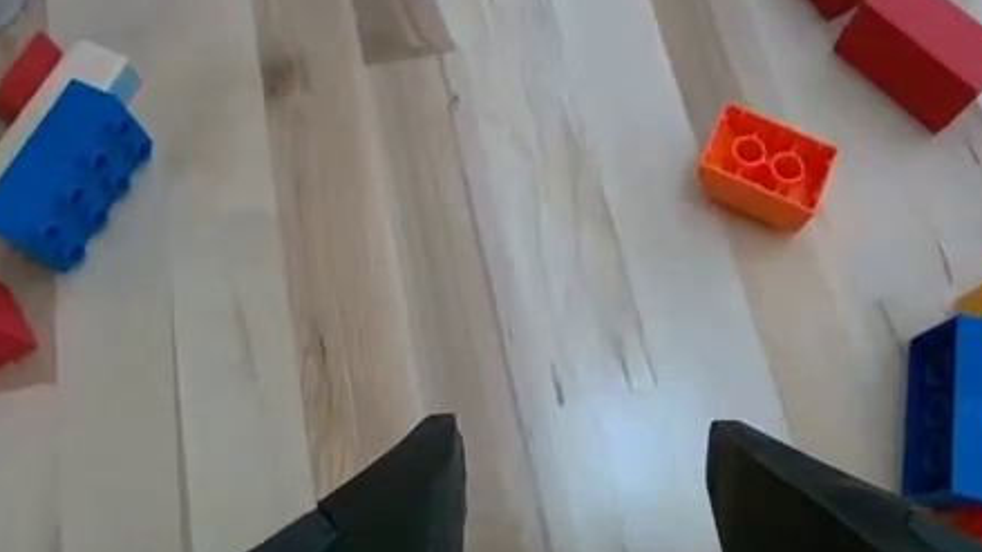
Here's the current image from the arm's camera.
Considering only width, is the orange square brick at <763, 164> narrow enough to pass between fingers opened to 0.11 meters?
yes
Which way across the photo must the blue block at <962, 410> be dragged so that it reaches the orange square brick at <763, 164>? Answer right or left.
left
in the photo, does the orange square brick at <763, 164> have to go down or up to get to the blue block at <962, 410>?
down
